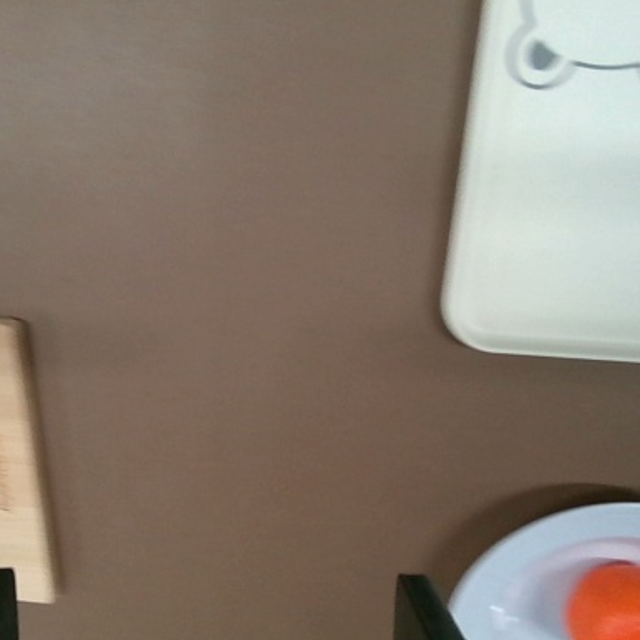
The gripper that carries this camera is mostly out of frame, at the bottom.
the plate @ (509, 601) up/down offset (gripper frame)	down by 131 millimeters
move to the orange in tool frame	right by 260 millimeters / down by 123 millimeters / forward by 245 millimeters
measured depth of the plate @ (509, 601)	459 millimeters
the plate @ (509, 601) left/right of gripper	right
